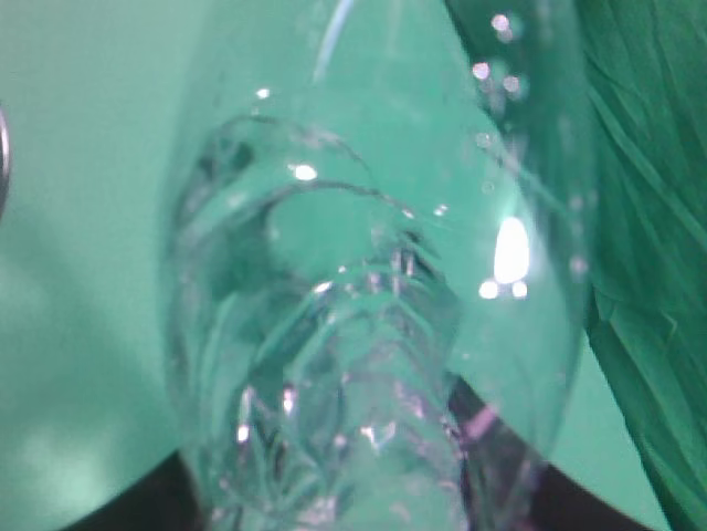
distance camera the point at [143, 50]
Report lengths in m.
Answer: 0.245
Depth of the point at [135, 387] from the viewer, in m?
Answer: 0.184
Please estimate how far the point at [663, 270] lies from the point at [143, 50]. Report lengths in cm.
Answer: 34.0
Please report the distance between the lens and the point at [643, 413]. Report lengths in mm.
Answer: 381
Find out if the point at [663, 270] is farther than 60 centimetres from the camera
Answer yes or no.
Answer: No
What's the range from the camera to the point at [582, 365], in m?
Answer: 0.356
